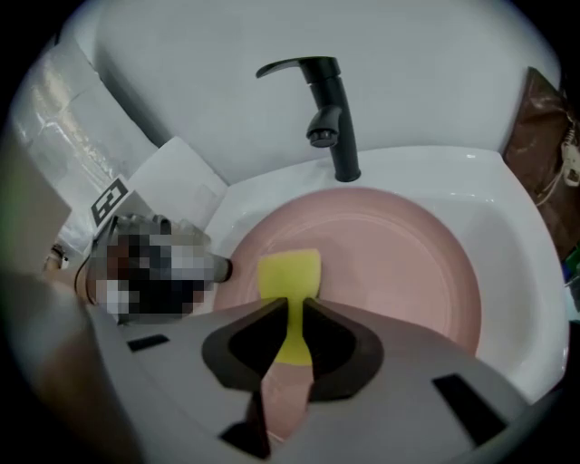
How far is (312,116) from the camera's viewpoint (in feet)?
0.745

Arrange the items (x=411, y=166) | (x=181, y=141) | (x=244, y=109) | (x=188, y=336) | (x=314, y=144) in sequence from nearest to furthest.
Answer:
(x=188, y=336)
(x=314, y=144)
(x=411, y=166)
(x=244, y=109)
(x=181, y=141)

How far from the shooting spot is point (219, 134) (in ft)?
0.955

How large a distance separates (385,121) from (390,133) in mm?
26

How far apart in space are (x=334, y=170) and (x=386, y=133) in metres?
0.134

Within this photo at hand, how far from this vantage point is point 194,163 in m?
0.325

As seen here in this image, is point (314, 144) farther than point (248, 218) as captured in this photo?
No

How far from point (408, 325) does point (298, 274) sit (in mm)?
91

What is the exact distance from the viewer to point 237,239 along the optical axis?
276 millimetres

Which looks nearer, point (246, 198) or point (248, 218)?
point (248, 218)

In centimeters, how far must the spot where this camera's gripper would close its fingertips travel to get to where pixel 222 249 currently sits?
23.1

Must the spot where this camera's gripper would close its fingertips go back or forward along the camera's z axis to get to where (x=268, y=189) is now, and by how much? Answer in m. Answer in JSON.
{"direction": "forward", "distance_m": 0.198}

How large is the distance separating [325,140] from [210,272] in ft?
0.492

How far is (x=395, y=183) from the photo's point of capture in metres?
0.180

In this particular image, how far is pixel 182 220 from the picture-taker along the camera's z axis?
258 mm

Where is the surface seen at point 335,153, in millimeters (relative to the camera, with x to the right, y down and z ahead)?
(62, -117, 186)

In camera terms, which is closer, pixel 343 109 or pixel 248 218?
pixel 343 109

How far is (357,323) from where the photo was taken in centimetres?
6.2

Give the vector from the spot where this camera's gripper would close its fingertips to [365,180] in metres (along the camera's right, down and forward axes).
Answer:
(0.126, -0.137, 0.099)

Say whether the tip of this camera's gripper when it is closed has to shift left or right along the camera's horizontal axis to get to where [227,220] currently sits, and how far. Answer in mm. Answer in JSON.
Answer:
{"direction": "left", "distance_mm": 159}

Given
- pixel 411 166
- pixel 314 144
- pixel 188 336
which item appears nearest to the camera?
pixel 188 336

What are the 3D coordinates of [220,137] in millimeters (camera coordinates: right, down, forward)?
(-197, -250, 297)

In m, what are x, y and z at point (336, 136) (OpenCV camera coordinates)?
(0.037, -0.083, 0.104)

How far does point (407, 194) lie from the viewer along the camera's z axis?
166 mm

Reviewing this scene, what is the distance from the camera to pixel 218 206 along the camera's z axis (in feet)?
1.286

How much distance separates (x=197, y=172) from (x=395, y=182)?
480 millimetres

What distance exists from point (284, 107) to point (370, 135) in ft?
0.596
